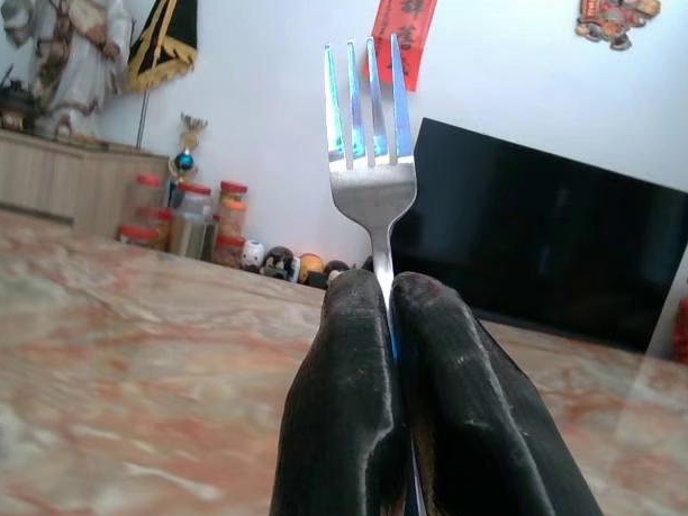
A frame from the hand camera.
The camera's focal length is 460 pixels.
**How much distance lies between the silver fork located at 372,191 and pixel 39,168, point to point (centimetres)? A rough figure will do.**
Approximately 116 cm.

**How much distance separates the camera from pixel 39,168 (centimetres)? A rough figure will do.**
Approximately 103 cm.

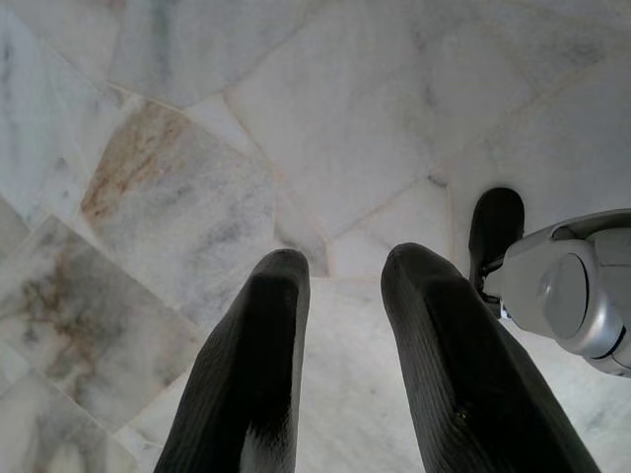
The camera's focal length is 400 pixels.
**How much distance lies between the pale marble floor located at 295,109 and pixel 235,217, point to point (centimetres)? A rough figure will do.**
Approximately 21 cm.

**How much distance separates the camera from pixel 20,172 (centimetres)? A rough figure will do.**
Approximately 83 cm.

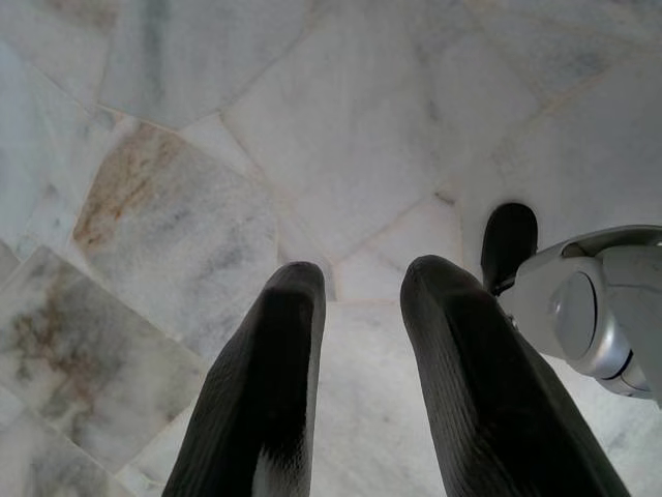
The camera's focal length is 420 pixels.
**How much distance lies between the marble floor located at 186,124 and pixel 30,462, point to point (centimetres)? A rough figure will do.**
Approximately 76 cm.

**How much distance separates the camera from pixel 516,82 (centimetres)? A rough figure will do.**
Approximately 60 cm.

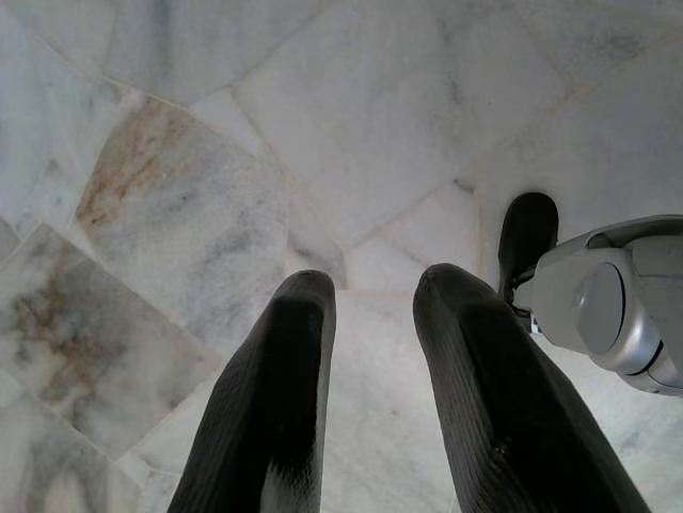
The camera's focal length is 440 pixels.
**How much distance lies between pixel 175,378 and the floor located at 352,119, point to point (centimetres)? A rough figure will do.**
Approximately 54 cm.

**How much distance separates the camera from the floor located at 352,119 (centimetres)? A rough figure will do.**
Approximately 65 cm.

